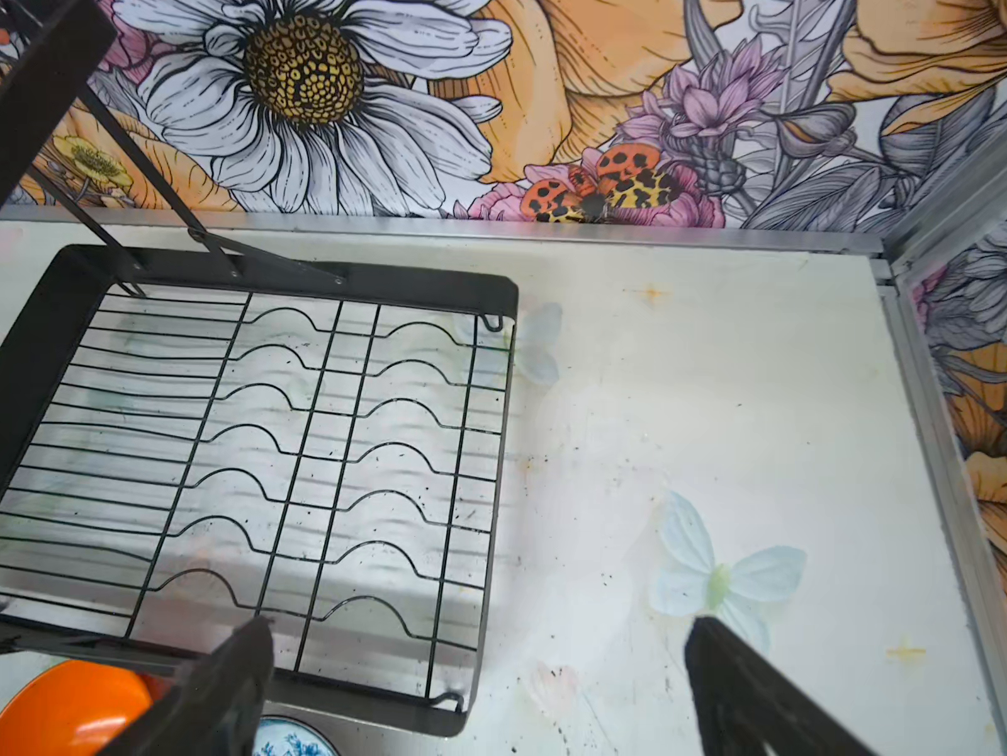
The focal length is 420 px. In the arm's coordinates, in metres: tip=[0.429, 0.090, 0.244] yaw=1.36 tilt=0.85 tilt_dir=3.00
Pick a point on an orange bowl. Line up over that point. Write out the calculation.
Orange bowl: pixel (75, 707)
Going straight down, the gripper lands at: (500, 600)
Gap right in the picture ≈ -0.283 m
Gap up in the picture ≈ -0.059 m
Picture right, in the arm's axes = (cos(yaw), sin(yaw)) = (cos(1.36), sin(1.36)) = (0.209, 0.978)
Picture up, in the arm's axes = (-sin(yaw), cos(yaw)) = (-0.978, 0.209)
Move = gap right × picture right + gap up × picture up = -0.283 × (0.209, 0.978) + (-0.059) × (-0.978, 0.209) = (-0.001, -0.289) m
Goal = tip + move = (0.429, 0.090) + (-0.001, -0.289) = (0.428, -0.199) m
Length of the move = √((-0.001)² + (-0.289)²) = 0.289 m
Already lined up (within 0.02 m)? 0.289 ≥ 0.02, so no
